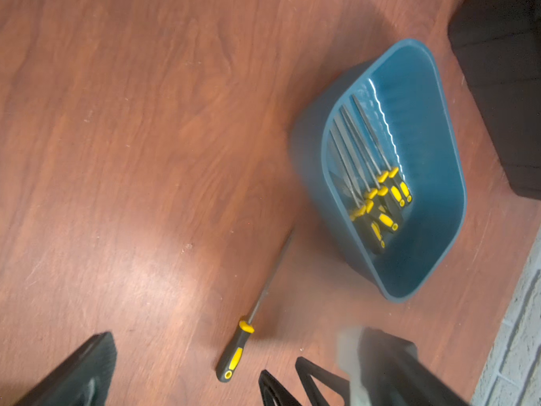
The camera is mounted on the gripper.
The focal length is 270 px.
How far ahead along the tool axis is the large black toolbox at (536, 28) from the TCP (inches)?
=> 11 inches.
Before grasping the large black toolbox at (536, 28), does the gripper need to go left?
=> Nope.
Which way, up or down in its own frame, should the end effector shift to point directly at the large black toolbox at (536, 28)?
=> Up.
